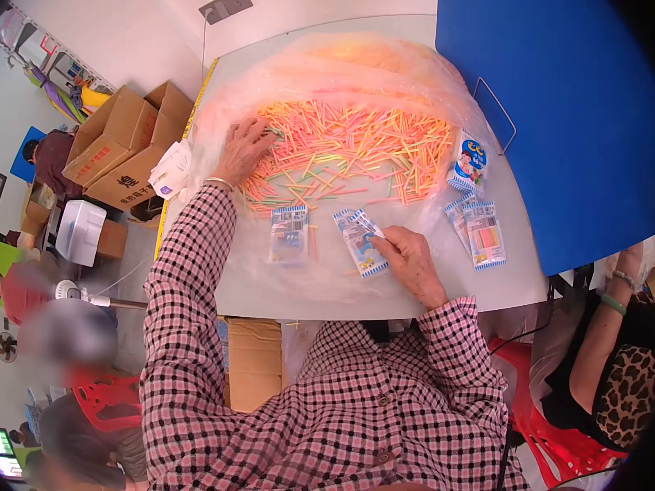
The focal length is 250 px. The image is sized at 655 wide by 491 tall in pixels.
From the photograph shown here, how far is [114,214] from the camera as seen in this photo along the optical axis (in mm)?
1339

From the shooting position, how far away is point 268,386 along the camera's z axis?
50.0 cm

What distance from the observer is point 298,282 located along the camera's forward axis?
1.233ft

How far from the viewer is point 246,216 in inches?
17.73

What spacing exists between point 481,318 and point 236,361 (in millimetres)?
889

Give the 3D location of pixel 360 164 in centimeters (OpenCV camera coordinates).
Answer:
(6.0, -14.3, 42.7)

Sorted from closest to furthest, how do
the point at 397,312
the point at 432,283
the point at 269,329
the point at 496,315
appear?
the point at 432,283, the point at 397,312, the point at 269,329, the point at 496,315

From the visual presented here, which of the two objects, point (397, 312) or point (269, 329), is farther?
point (269, 329)

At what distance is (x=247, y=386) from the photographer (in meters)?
0.495

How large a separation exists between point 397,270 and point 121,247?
188.3cm

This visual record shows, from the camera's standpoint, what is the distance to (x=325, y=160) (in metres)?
0.450

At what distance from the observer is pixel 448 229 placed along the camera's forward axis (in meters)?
0.366

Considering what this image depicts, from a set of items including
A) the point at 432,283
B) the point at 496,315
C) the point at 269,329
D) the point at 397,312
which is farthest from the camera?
the point at 496,315

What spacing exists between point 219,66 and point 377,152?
2.271ft

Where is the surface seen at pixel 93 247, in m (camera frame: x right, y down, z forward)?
(-1.489, 0.015, 1.085)

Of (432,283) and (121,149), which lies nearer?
(432,283)

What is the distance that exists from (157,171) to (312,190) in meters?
0.359

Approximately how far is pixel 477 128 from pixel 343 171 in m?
0.249

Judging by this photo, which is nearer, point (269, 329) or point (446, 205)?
point (446, 205)

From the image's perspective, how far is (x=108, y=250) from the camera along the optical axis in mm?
1227

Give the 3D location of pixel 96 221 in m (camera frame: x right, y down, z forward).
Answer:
(-1.462, -0.155, 1.090)

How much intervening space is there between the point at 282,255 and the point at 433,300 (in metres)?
0.255

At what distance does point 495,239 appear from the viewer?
33.5 centimetres
